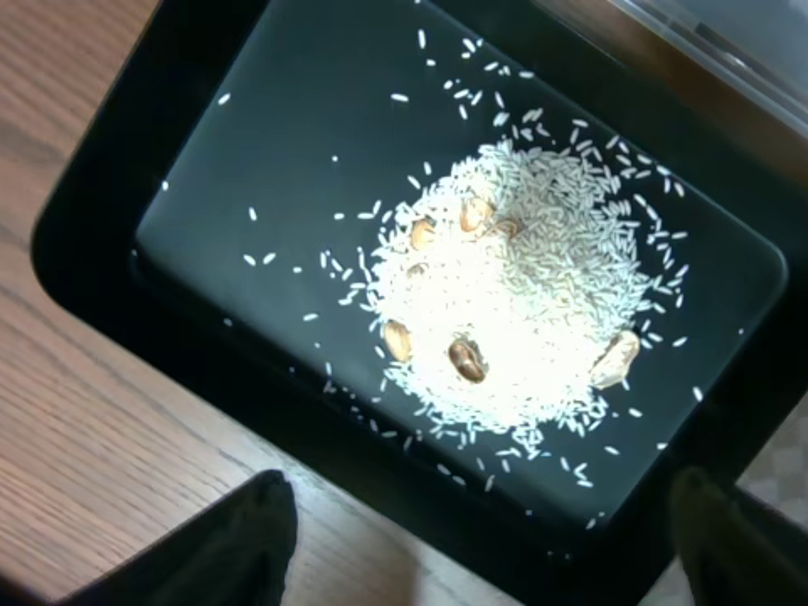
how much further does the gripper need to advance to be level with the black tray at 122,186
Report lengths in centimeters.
Roughly 14.6 centimeters.

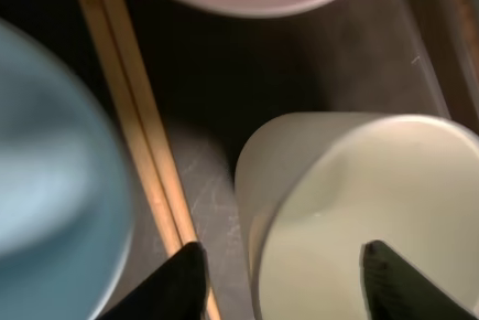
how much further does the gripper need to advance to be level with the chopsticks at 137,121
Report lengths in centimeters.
Roughly 6.1 centimeters.

